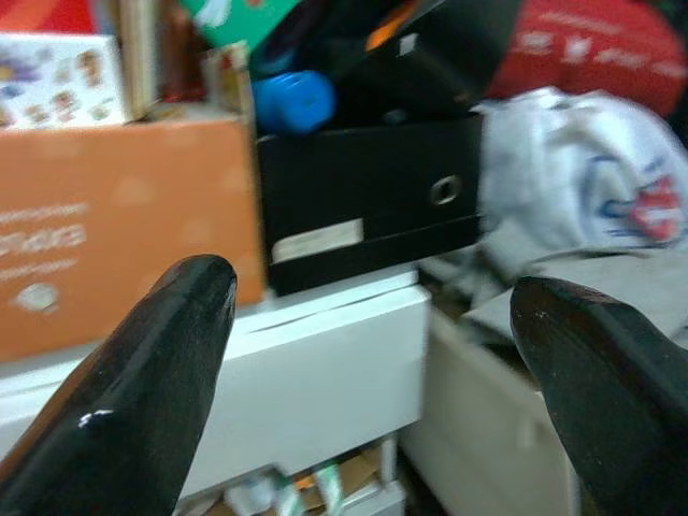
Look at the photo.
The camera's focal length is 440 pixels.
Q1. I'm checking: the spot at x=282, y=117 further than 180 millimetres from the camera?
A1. Yes.

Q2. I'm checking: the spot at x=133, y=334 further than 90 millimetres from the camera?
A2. No.

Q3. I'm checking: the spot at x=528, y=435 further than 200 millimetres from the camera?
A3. Yes.

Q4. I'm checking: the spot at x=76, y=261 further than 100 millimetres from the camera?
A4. Yes.

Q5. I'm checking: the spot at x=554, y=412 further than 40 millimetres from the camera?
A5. Yes.

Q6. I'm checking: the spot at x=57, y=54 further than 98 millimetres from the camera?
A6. Yes.

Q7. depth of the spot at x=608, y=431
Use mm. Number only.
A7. 68

